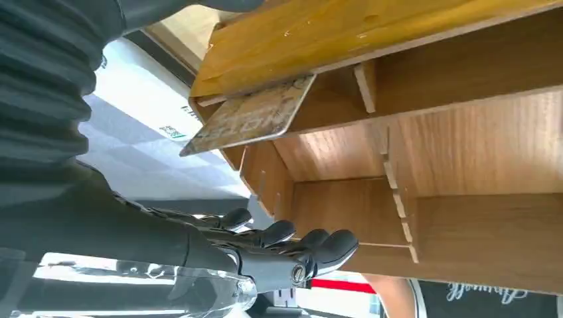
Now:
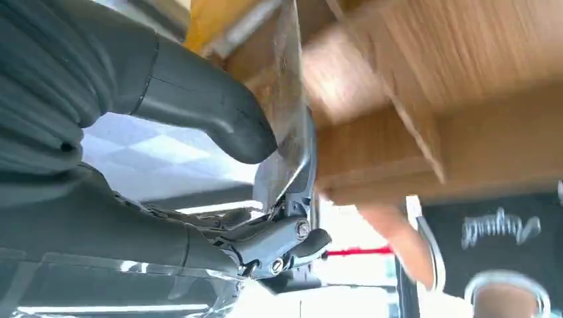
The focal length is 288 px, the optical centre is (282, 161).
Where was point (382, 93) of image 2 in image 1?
[378, 170]
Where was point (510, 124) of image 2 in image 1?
[492, 224]
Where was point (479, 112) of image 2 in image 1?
[464, 206]
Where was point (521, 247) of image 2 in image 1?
[507, 312]
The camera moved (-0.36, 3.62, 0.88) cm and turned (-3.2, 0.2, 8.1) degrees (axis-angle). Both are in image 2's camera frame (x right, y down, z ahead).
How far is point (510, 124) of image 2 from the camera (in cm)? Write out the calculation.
In image 1: (492, 224)
Lens distortion: small
Corrected for the turn = (492, 224) rotated by (3.2, -0.2, -8.1) degrees = (494, 178)
Shift in y = 178 - 124 = 54 px
Pixels from centre = 178 - 161 = 17 px
Depth = (focal length * move down - pixels from centre * move ahead) / shift = (288 * 3.62 - 17 * 0.88) / 54 = (1042.56 - 14.96) / 54 = 1027.6 / 54 = 19.0 cm
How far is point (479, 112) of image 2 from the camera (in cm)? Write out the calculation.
In image 1: (464, 206)
Lens distortion: small
Corrected for the turn = (464, 206) rotated by (3.2, -0.2, -8.1) degrees = (465, 164)
Shift in y = 164 - 112 = 52 px
Pixels from centre = 164 - 161 = 3 px
Depth = (focal length * move down - pixels from centre * move ahead) / shift = (288 * 3.62 - 3 * 0.88) / 52 = (1042.56 - 2.64) / 52 = 1039.92 / 52 = 20.0 cm
